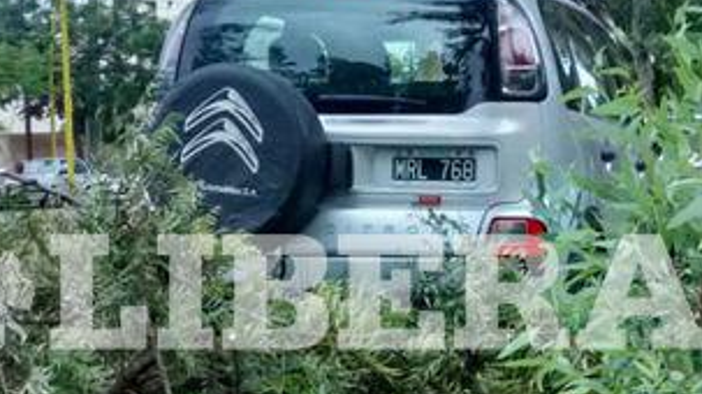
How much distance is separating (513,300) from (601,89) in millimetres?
1748

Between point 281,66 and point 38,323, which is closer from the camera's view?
point 38,323

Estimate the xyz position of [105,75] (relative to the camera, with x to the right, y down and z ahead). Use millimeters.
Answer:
(-4278, -2109, 25419)

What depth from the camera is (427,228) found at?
231 inches

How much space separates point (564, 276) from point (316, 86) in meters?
3.93

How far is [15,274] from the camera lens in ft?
15.8

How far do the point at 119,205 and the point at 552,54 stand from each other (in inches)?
90.5

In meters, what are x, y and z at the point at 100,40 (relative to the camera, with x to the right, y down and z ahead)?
(-4.90, -3.05, 28.65)

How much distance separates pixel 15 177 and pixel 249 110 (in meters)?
0.99

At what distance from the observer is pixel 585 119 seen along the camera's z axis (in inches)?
109

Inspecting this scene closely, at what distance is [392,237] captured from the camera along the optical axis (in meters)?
5.98

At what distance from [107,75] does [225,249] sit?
20390 mm

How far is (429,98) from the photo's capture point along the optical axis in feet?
20.6

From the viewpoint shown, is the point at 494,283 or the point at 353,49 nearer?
the point at 494,283

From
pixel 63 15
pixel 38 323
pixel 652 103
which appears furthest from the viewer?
pixel 63 15

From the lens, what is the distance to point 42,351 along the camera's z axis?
478cm

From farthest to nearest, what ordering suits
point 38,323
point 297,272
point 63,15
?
1. point 63,15
2. point 297,272
3. point 38,323

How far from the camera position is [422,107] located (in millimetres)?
6274

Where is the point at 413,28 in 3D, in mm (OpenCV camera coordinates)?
(282, -749, 6456)

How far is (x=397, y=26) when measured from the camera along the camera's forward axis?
21.2 feet

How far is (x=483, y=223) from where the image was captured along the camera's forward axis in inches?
230

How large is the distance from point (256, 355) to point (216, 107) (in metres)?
1.29
